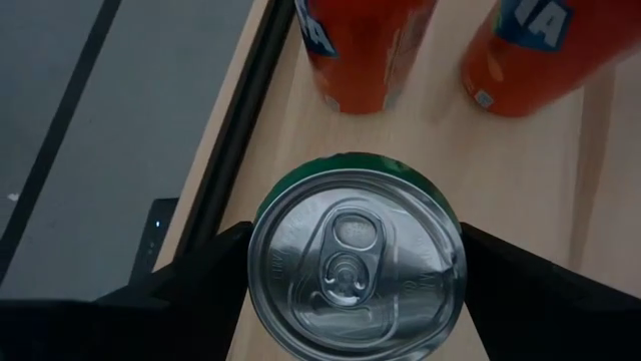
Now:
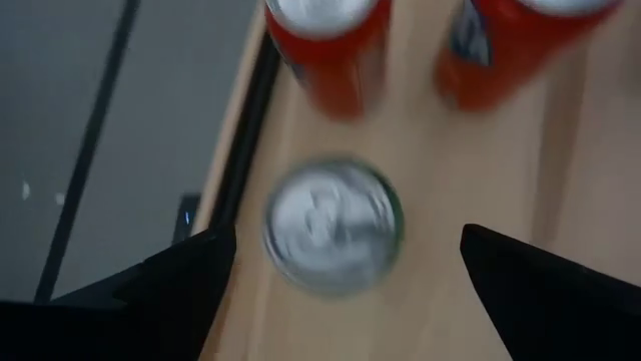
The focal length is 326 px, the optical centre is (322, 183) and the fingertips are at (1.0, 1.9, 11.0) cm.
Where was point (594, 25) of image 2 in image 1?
out of view
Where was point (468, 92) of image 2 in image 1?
[508, 89]
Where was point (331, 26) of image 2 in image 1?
out of view
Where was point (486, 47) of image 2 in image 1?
[561, 20]
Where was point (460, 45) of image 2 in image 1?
[517, 23]
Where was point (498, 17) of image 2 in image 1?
out of view
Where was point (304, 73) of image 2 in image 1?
[334, 39]
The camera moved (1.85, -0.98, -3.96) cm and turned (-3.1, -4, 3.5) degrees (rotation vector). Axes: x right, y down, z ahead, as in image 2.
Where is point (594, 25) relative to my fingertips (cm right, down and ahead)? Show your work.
Match in image 1: out of view, so can't triangulate
Estimated depth ≈ 13.7 cm
Right of the camera ≈ 11.6 cm
Down from the camera ≈ -6.7 cm
From the fingertips = (right, down, depth) − fingertips = (11.6, -6.7, 13.7) − (1.0, 1.9, 11.0) = (10.6, -8.6, 2.7) cm
Would the fingertips close on that exact spot? no
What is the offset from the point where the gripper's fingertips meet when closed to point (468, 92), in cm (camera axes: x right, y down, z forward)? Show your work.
Match in image 1: (508, 89)
Lens distortion: small
With the camera's turn undone = (508, 89) rotated by (3.1, 4, -3.5) degrees = (536, 52)
Parallax in x = 536 − 468 = 68 px
Pixels from centre = 536 − 322 = 214 px
Depth = (focal length × move right − pixels from centre × move ahead) ÷ parallax = (326 × 1.85 − 214 × (-3.96)) ÷ 68 = (603.1 − (-847.44)) ÷ 68 = 1450.54 ÷ 68 = 21.3 cm
Right of the camera = (x − centre x) × depth ÷ focal length = (468 − 322) × 21.3 ÷ 326 = 9.5 cm
Down from the camera = (y − centre y) × depth ÷ focal length = (92 − 183) × 21.3 ÷ 326 = -5.9 cm
From the fingertips = (right, down, depth) − fingertips = (9.5, -5.9, 21.3) − (1.0, 1.9, 11.0) = (8.5, -7.8, 10.3) cm
Would the fingertips close on that exact spot? no
